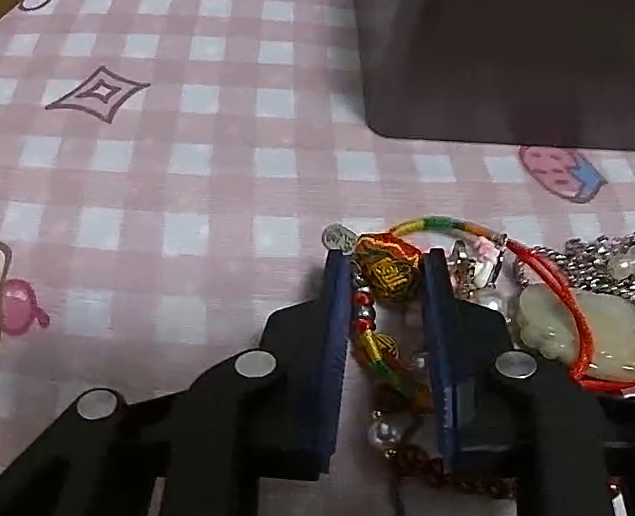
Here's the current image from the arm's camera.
depth at the spot at pixel <215, 40>: 16.9 centimeters
which farther the dark grey storage box @ <551, 22> vs the pink checked cloth @ <145, 155>: the pink checked cloth
the pink checked cloth @ <145, 155> → the dark grey storage box @ <551, 22> length: 12.0 centimeters
3D dist the spot at pixel <215, 40> to the spot at pixel <466, 385>: 14.4 centimeters
depth of the spot at pixel <421, 73>: 13.5 centimeters
Distance (the spot at pixel <421, 73>, the spot at pixel <416, 400>): 8.6 centimeters
